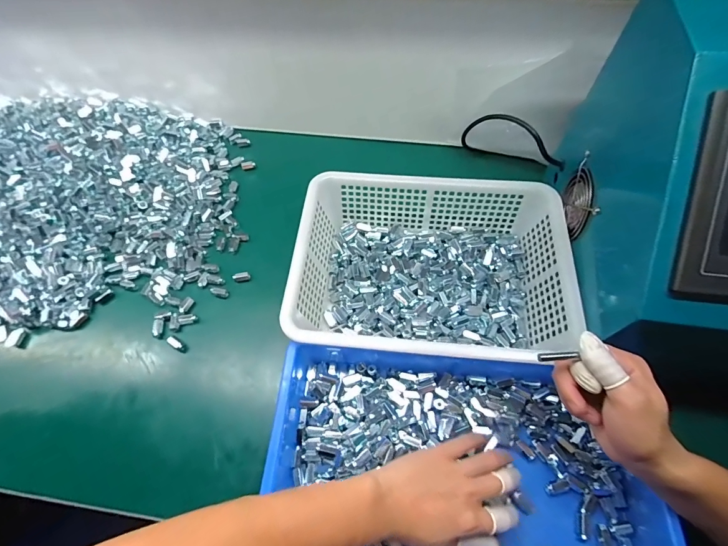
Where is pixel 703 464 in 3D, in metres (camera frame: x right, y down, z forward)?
(0.270, 0.152, 0.294)

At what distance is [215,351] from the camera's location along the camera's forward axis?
47.2 cm

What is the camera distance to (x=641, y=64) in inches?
14.37

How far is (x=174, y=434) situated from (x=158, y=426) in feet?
0.076

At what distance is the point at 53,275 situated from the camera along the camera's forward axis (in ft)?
1.618

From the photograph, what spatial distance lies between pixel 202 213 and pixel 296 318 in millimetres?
267

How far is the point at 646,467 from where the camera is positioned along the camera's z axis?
291 mm

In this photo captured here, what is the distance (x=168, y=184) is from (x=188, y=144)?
8.9 cm

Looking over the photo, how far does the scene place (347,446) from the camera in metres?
0.390

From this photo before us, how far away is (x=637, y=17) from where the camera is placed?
35.4 cm

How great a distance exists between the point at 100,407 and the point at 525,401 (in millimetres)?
494

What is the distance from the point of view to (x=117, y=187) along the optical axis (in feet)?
1.862

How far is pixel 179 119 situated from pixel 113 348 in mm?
394

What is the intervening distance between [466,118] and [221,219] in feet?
1.289

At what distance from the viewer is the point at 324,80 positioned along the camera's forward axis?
0.575 metres

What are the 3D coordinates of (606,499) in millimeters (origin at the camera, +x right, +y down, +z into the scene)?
(245, 228, 372)

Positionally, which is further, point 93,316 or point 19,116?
point 19,116

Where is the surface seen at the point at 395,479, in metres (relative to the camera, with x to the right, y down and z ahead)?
(0.028, 0.185, 0.331)

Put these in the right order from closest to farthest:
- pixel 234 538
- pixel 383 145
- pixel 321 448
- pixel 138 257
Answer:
pixel 234 538 < pixel 321 448 < pixel 138 257 < pixel 383 145

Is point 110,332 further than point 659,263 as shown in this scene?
Yes

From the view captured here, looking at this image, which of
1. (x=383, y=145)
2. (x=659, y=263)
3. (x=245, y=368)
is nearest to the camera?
(x=659, y=263)

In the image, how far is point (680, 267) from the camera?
0.287 m
